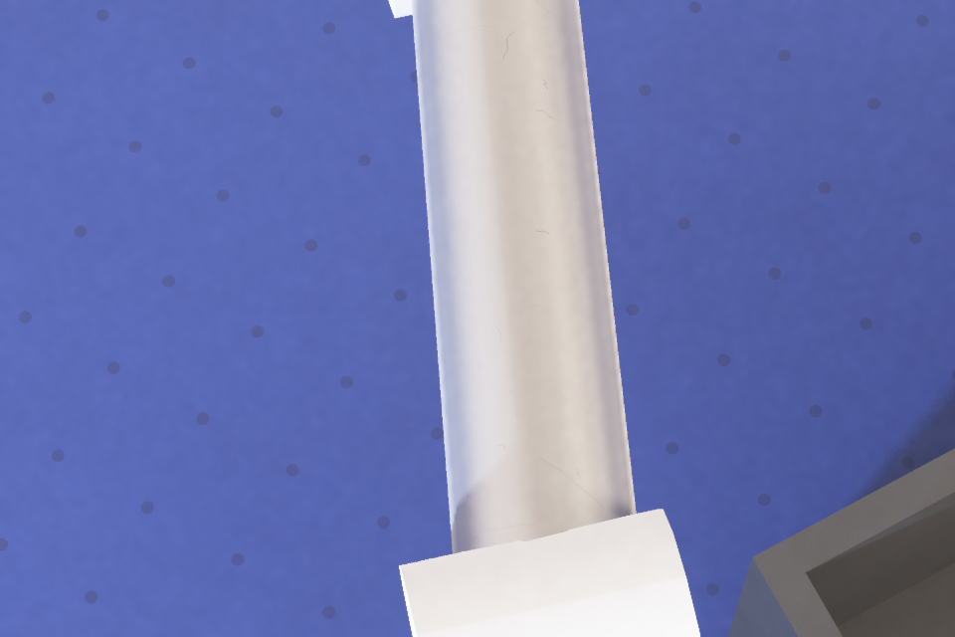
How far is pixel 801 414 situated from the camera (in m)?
1.409

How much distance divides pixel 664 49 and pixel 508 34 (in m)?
0.517

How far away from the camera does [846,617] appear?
1.371 m

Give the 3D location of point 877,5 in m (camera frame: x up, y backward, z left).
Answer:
(0.128, -1.457, -0.164)

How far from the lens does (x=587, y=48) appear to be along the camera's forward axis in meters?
1.452

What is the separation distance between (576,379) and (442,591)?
7.4cm

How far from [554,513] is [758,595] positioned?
40.7 cm

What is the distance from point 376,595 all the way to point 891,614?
0.659 feet

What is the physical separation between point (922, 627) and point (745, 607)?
4.94 inches

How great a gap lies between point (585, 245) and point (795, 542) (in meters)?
0.338

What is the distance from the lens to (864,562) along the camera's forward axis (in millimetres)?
1267

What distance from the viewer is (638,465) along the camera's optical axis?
4.604 ft

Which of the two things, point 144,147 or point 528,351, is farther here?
point 144,147

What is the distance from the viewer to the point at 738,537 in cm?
139.5

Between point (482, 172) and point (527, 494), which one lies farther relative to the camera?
point (482, 172)

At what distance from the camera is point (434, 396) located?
55.58 inches

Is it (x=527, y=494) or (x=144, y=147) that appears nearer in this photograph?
(x=527, y=494)

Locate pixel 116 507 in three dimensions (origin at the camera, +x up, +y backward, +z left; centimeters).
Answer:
(-7.4, -140.0, 14.2)

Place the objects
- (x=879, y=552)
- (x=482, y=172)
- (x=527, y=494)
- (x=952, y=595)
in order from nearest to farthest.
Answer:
(x=527, y=494) < (x=482, y=172) < (x=879, y=552) < (x=952, y=595)

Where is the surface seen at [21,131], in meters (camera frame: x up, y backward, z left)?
(0.076, -1.444, 0.185)

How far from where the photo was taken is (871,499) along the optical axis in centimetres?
122.5

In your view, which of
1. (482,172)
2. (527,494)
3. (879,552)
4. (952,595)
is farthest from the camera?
(952,595)

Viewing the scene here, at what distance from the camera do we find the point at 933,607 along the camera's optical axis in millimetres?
1384
